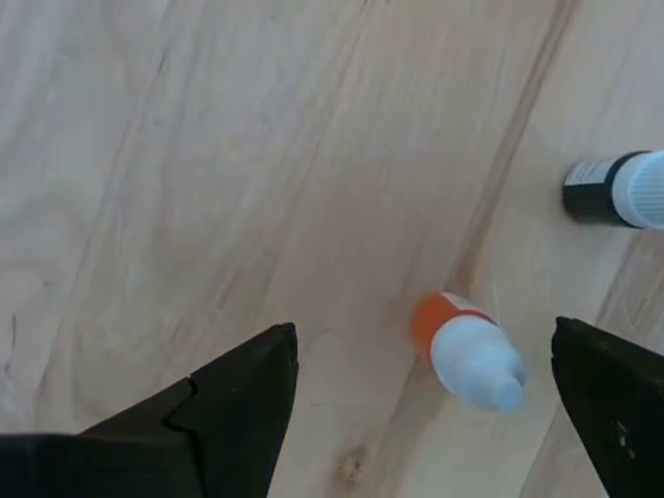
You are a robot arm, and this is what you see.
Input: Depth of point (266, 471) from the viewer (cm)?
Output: Around 8.7 cm
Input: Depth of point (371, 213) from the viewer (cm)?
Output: Around 12.6 cm
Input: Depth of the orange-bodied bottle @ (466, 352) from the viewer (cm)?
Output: Around 9.7 cm
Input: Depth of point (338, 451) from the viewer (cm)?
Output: Around 13.3 cm
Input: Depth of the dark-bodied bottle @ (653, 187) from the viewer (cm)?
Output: Around 9.2 cm
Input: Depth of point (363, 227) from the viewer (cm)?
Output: Around 12.6 cm
